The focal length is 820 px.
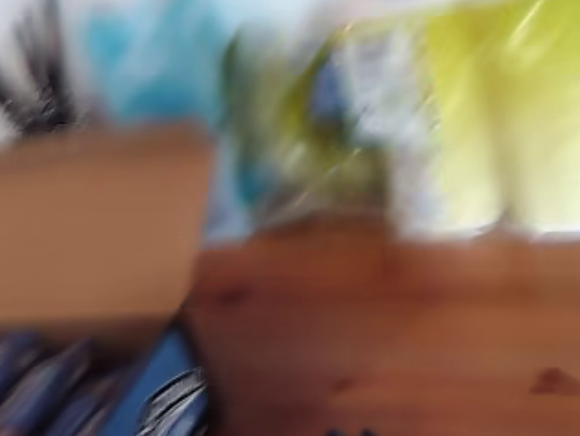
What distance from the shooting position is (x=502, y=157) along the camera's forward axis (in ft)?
2.22

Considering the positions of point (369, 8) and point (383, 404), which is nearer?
point (383, 404)

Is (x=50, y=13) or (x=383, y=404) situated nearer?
(x=383, y=404)

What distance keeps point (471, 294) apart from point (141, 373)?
274 mm

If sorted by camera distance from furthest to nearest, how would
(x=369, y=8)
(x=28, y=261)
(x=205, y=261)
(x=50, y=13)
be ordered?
(x=50, y=13) > (x=205, y=261) > (x=369, y=8) > (x=28, y=261)

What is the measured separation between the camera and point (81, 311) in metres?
0.59

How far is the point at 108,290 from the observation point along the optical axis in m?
0.59

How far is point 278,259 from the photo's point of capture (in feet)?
2.58

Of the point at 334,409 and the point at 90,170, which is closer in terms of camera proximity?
the point at 334,409

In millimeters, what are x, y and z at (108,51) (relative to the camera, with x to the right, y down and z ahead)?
(-163, -149, 774)

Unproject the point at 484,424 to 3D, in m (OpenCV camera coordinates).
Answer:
(0.122, 0.130, 0.506)

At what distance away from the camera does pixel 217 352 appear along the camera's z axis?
2.197 ft

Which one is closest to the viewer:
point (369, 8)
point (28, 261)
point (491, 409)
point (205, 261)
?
point (491, 409)

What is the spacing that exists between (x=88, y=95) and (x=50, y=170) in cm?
24.2

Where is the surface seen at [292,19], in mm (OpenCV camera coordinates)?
(3, -183, 784)

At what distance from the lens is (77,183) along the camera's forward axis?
2.164 ft

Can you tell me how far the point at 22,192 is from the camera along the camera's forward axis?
0.68 meters

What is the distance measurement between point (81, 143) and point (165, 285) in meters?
0.17

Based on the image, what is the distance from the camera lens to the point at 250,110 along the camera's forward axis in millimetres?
804

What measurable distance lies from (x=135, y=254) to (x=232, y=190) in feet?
0.83

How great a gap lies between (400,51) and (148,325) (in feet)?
0.91

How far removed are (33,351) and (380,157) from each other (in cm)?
32.9

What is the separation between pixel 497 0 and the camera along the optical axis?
59.7 centimetres
